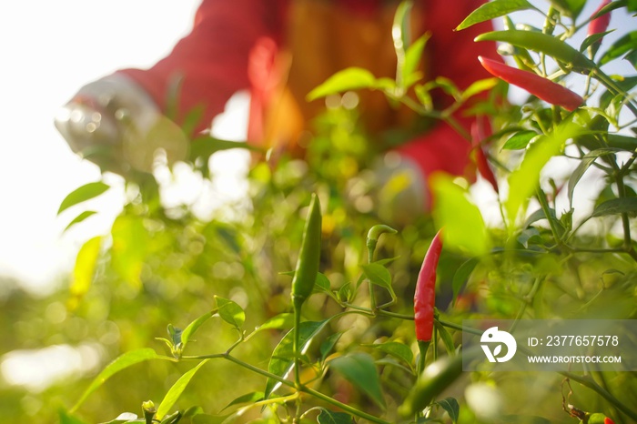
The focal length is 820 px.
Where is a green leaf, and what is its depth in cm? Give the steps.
Pixel: (534, 167)
Edge pixels: (507, 214), (566, 123)
Span in pixels = sqrt((566 - 507)^2 + (214 - 123)^2) = 108 px
Physical span ≈ 4.1 cm
Depth = focal length * physical span / span in pixels = 820 * 4.1 / 108 = 31.1 cm
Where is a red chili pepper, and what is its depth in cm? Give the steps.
Pixel: (427, 291)
Edge pixels: (420, 340), (439, 231)
Span in pixels = sqrt((439 - 420)^2 + (340 - 231)^2) = 111 px
Physical span ≈ 5.3 cm
Depth = focal length * physical span / span in pixels = 820 * 5.3 / 111 = 39.2 cm
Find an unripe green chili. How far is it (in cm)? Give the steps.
Pixel: (305, 274)
Edge pixels: (298, 385), (316, 196)
Span in pixels = sqrt((316 - 298)^2 + (385 - 196)^2) = 190 px
Physical span ≈ 8.5 cm
Depth = focal length * physical span / span in pixels = 820 * 8.5 / 190 = 36.7 cm
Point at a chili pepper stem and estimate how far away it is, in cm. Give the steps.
Pixel: (297, 340)
Edge pixels: (297, 297), (297, 388)
Span in pixels = 388 - 297 = 91 px
Physical span ≈ 4.1 cm
Depth = focal length * physical span / span in pixels = 820 * 4.1 / 91 = 36.9 cm
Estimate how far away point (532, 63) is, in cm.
44.5
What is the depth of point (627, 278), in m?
0.42
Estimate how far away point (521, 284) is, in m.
0.50
